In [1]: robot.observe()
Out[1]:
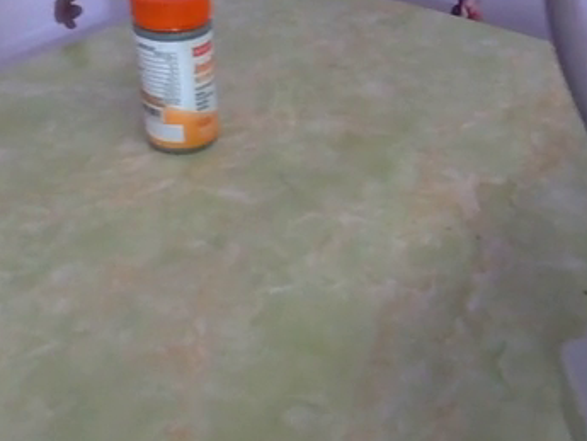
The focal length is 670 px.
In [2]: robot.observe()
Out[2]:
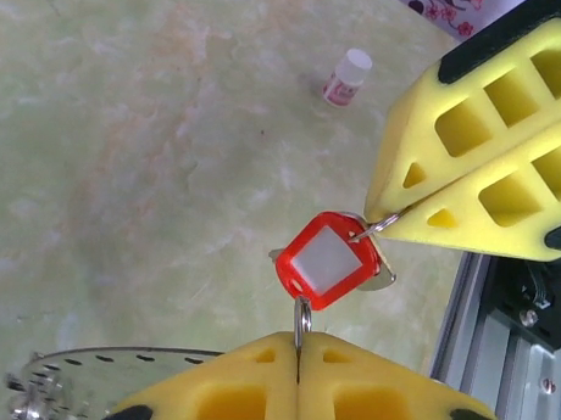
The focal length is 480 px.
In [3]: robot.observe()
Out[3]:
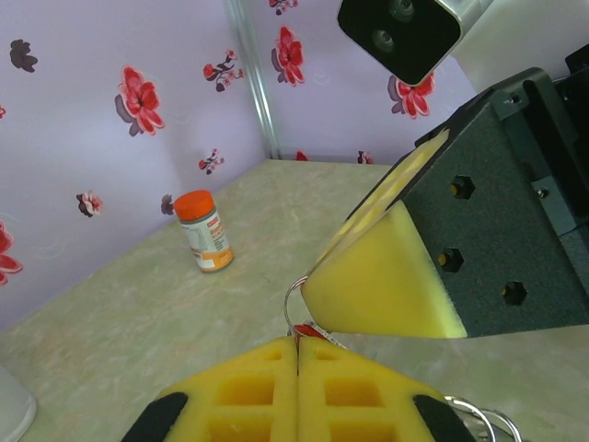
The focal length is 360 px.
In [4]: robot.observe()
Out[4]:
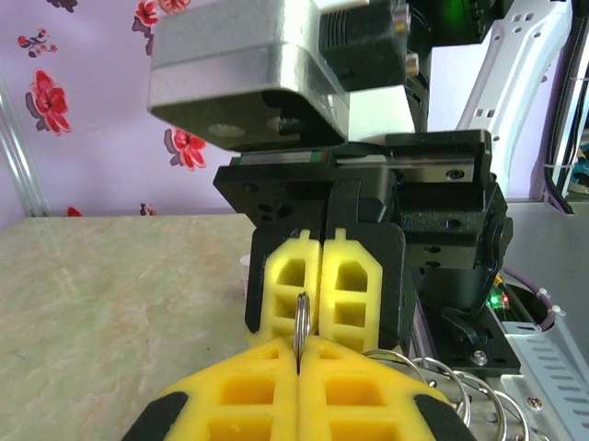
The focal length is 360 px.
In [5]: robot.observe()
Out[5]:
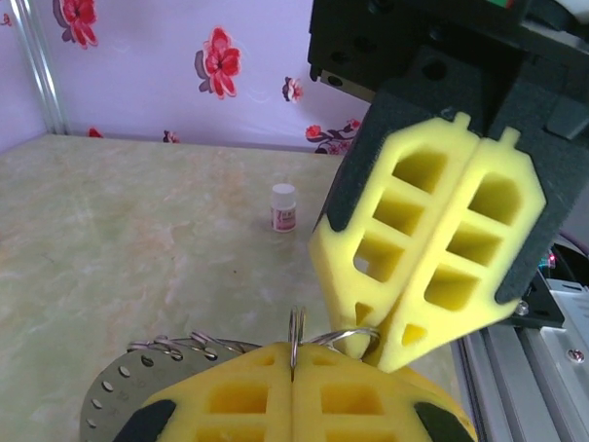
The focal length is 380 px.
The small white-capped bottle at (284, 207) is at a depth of 438 millimetres.
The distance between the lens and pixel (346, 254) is 93 millimetres.
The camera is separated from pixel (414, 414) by 61 millimetres.
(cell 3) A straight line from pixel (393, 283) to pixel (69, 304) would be 578 millimetres long.
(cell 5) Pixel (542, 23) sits 96 millimetres from the camera.
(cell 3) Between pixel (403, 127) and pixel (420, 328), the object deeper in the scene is pixel (403, 127).
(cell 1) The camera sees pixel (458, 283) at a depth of 382 millimetres.
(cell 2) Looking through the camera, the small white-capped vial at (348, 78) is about 420 millimetres away.
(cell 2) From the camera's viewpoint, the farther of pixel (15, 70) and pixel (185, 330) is pixel (15, 70).
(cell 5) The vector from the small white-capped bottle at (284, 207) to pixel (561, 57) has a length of 359 millimetres.
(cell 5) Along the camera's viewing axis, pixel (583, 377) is 282 millimetres out.
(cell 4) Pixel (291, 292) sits 123 millimetres from the camera.
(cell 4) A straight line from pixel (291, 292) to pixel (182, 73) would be 75 millimetres long.
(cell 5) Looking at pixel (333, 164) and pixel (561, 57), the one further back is pixel (333, 164).
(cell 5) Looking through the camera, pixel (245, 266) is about 392 millimetres away.
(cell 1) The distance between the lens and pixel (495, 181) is 469 millimetres.
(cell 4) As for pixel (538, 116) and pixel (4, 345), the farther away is pixel (538, 116).
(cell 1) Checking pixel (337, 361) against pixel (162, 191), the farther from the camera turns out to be pixel (162, 191).
